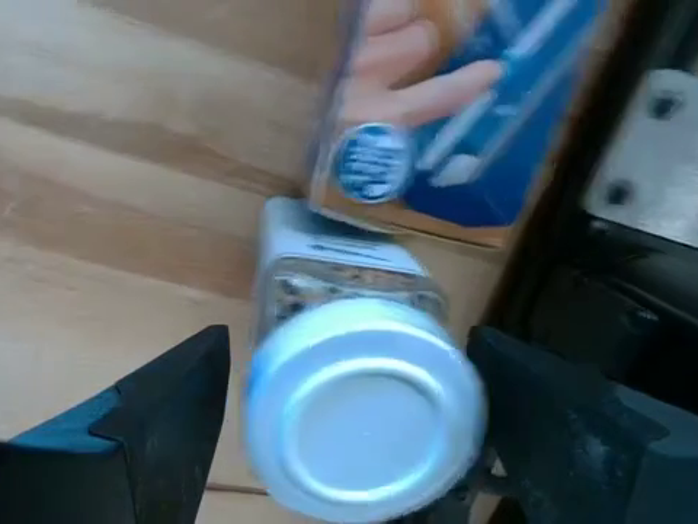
depth to the white-lidded spice jar at (356, 364) (m) = 0.086
